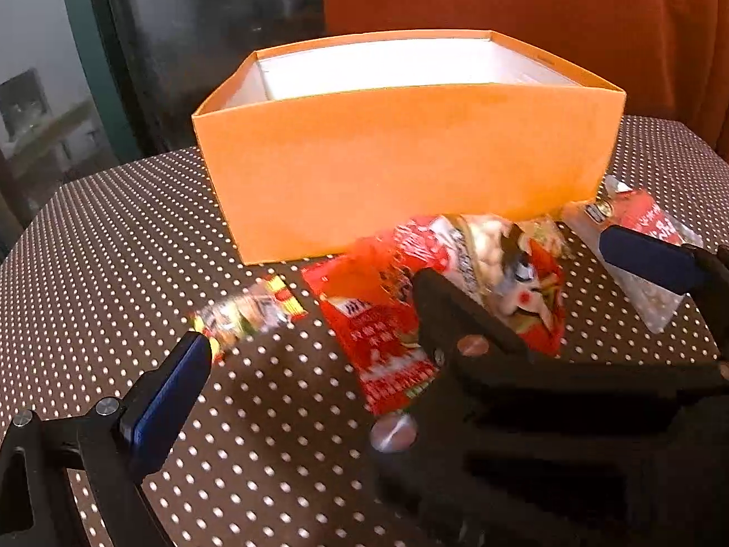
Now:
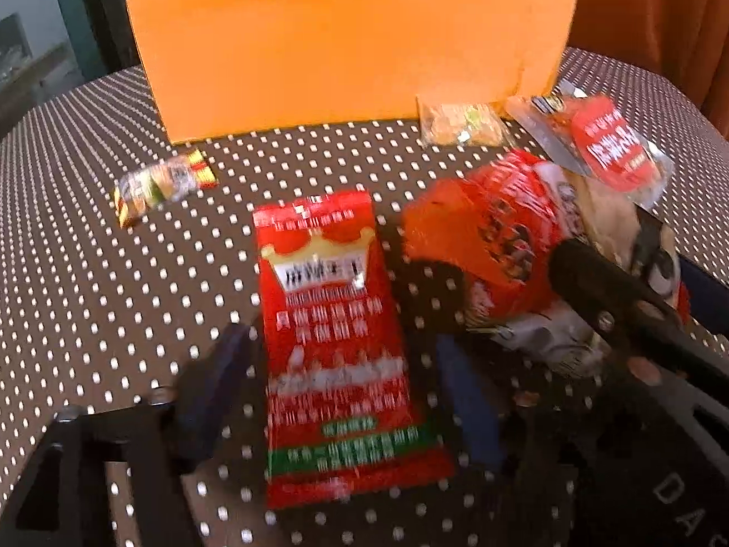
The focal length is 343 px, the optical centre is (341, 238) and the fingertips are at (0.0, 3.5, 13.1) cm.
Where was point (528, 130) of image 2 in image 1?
[584, 241]
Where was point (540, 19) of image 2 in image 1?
[595, 128]
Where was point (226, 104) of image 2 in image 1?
[303, 228]
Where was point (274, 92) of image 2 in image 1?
[351, 216]
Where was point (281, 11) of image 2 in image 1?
[361, 143]
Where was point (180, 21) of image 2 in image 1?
[255, 148]
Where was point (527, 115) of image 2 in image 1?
[579, 223]
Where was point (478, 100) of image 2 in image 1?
[538, 212]
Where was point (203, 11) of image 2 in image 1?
[280, 141]
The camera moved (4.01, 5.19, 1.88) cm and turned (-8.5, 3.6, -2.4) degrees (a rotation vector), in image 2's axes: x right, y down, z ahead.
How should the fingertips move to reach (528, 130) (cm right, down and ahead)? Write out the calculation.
Same point in image 1: (584, 241)
Lens distortion: too large to triangulate
Depth ≈ 20.7 cm
Right of the camera ≈ 13.2 cm
Down from the camera ≈ -7.6 cm
Offset = (right, down, depth) − fingertips = (13.2, -7.6, 20.7) − (0.0, 3.5, 13.1) = (13.2, -11.1, 7.6) cm
Is that point where the fingertips would close? no
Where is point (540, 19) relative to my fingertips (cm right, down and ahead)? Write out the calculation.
Same point in image 1: (595, 128)
Lens distortion: too large to triangulate
Depth ≈ 17.9 cm
Right of the camera ≈ 14.5 cm
Down from the camera ≈ -15.9 cm
Offset = (right, down, depth) − fingertips = (14.5, -15.9, 17.9) − (0.0, 3.5, 13.1) = (14.5, -19.4, 4.8) cm
Is that point where the fingertips would close? no
